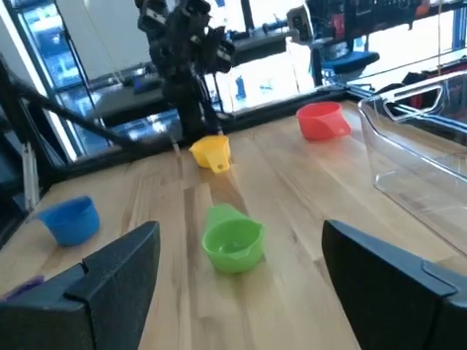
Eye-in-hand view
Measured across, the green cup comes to 7.0 cm.
